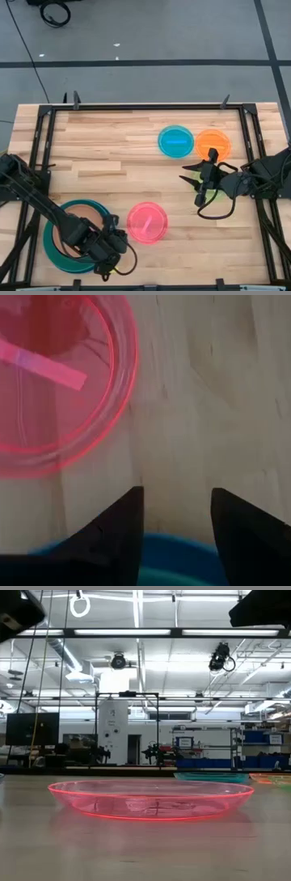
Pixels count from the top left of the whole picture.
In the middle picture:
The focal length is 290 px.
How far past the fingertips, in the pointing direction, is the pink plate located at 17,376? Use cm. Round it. Approx. 10 cm
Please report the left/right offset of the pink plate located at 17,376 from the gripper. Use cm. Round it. Left 10 cm
